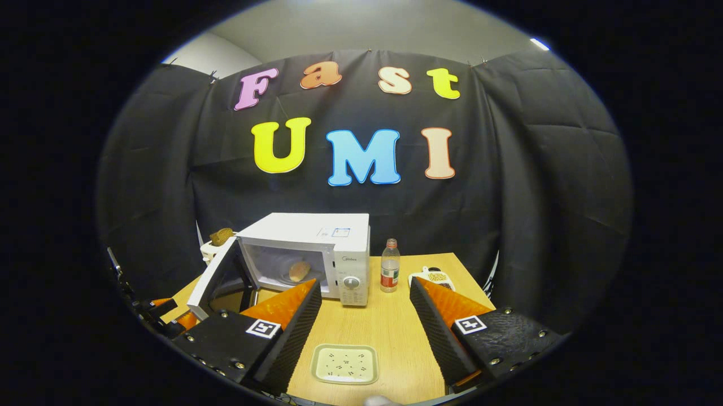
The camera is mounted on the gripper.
**Question:** Does the photo show a pale wooden table? (yes/no)
**Answer:** Yes

**Question:** Report the depth value at the white box-shaped microwave oven. Measure in centimetres.
**Answer:** Around 44.5 cm

**Question:** Tell me the distance from the camera to the spot at x=454, y=188. Measure in centimetres.
**Answer:** Around 85.0 cm

